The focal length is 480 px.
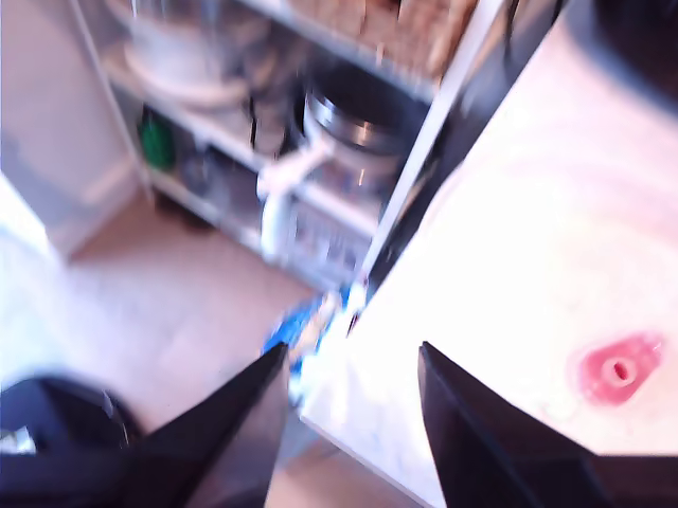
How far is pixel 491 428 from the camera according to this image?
0.086 meters

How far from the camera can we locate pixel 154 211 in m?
1.357

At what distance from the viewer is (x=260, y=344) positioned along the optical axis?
48.24 inches

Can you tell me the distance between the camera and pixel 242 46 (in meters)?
0.764

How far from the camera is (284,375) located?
117 mm

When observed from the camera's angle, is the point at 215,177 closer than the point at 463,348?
No

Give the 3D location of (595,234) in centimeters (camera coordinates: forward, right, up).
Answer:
(34.7, 18.0, 1.4)

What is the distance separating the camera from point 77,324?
46.31 inches

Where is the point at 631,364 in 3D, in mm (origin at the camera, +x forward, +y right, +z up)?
(296, 175, -68)

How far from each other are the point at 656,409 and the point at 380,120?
612 millimetres

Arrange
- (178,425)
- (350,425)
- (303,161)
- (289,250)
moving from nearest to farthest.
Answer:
(178,425)
(350,425)
(303,161)
(289,250)

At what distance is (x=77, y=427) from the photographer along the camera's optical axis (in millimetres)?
927

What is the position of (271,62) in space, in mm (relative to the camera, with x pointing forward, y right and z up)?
(870, -132, 346)

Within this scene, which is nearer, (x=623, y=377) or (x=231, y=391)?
(x=231, y=391)

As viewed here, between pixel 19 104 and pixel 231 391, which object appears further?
pixel 19 104

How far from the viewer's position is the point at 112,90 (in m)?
0.959

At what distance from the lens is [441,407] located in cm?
10.8

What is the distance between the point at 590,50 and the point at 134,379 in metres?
1.108

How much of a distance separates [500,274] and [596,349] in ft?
0.237

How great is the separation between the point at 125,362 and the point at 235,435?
119.8 cm

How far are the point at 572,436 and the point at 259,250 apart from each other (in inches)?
38.99

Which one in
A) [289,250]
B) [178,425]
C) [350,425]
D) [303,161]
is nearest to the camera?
[178,425]

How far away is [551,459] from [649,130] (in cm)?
44.6
